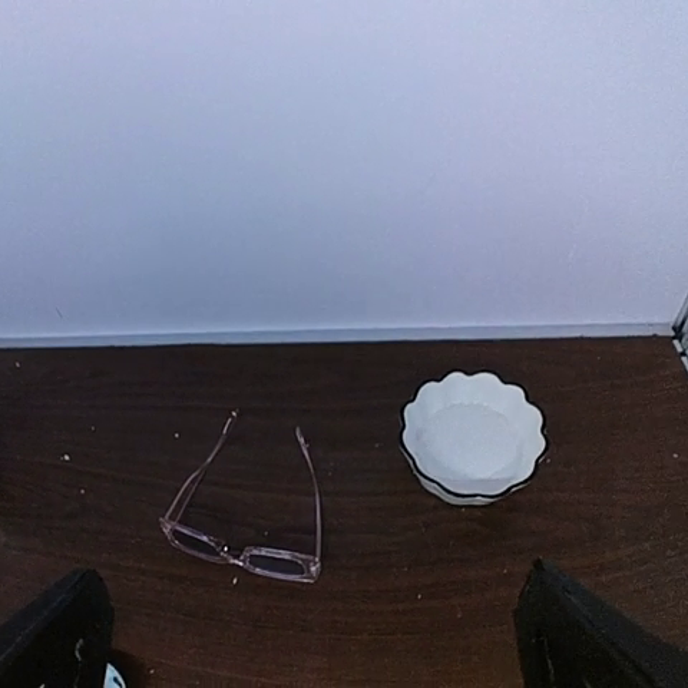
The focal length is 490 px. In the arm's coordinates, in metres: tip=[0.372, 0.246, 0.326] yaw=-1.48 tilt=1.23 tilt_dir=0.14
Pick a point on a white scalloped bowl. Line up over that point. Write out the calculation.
White scalloped bowl: at (472, 437)
Where the gripper would land: below the image
Gap right in the image: about 0.119 m
Gap up in the image: about 0.233 m
Image right, in the arm's axes = (cos(yaw), sin(yaw)) = (cos(-1.48), sin(-1.48)) = (0.091, -0.996)
Image up, in the arm's axes = (-sin(yaw), cos(yaw)) = (0.996, 0.091)
Move = gap right * image right + gap up * image up = 0.119 * (0.091, -0.996) + 0.233 * (0.996, 0.091) = (0.243, -0.097) m
New position = tip + move = (0.372, 0.246) + (0.243, -0.097) = (0.615, 0.149) m
Length of the move = sqrt(0.243^2 + (-0.097)^2) = 0.262 m
Lined up before the move (within 0.02 m)? 0.262 >= 0.02, so no
